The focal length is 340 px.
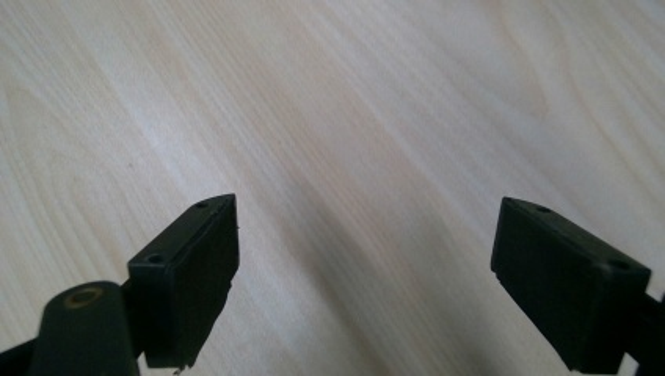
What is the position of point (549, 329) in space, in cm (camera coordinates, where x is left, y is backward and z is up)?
(-4.7, -7.4, -3.1)

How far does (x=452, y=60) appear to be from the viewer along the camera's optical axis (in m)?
0.135

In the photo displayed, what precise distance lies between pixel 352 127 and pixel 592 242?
0.088 meters

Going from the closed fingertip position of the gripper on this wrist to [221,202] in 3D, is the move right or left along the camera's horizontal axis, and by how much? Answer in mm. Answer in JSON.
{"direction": "left", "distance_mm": 37}

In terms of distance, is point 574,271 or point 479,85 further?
point 479,85

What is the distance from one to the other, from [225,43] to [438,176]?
10.3 centimetres

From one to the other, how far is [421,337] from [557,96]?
0.106 meters

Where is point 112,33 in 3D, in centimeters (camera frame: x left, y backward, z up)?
(9.5, -14.6, 6.6)

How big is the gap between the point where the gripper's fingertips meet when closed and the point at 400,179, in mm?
29

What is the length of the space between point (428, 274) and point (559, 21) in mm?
112

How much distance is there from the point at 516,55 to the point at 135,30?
0.519ft

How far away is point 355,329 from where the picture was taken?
13.0 cm

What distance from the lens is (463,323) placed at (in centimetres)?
12.8

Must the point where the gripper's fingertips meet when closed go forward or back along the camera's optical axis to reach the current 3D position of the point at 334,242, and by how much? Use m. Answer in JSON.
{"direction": "forward", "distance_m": 0.020}

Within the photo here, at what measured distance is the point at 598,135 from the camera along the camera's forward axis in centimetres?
12.8

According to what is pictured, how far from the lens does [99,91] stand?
0.144m

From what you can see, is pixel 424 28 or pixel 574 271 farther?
pixel 424 28

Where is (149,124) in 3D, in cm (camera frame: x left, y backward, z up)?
(7.6, -14.1, 2.6)

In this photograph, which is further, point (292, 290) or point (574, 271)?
point (292, 290)

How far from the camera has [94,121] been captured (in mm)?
143

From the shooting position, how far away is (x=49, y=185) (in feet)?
0.465

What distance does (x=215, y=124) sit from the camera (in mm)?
139

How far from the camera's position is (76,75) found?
0.476 feet

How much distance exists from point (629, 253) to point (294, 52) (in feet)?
0.487

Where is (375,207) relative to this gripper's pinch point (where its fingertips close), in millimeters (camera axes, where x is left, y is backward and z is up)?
(-8, -20, -1)
